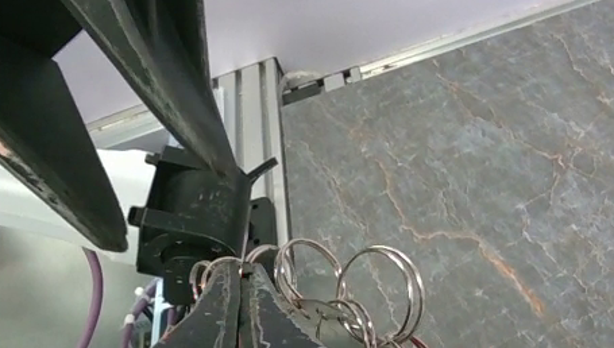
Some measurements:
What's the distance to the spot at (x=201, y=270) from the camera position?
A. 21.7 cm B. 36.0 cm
B
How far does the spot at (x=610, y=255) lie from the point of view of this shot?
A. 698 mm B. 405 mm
B
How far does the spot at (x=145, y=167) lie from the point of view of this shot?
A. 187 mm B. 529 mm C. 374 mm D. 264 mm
C
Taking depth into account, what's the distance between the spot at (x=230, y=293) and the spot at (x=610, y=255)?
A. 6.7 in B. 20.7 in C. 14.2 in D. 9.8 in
C
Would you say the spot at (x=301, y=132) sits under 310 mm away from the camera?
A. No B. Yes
A
